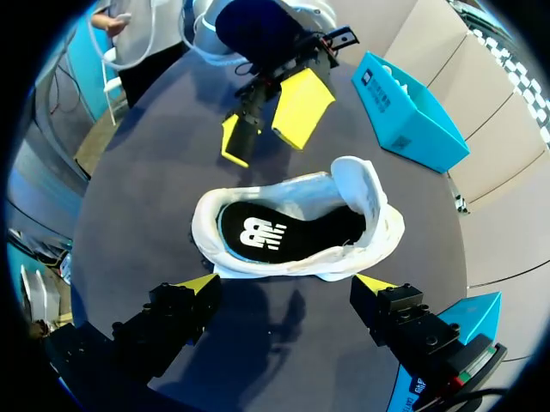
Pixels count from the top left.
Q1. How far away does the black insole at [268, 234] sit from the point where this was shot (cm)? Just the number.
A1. 17.3

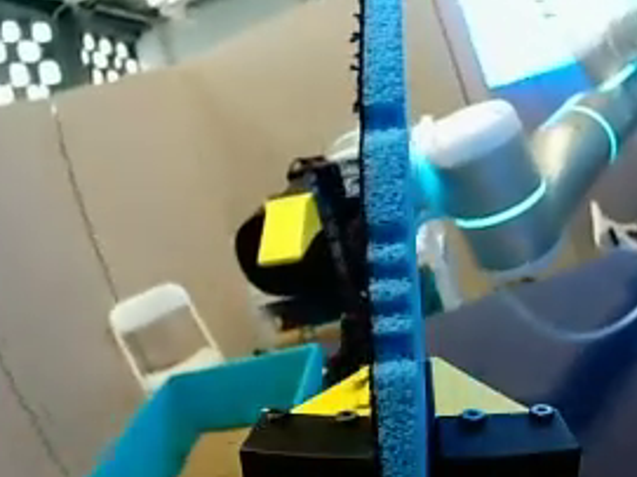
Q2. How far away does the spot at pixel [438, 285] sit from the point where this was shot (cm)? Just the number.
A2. 187.5

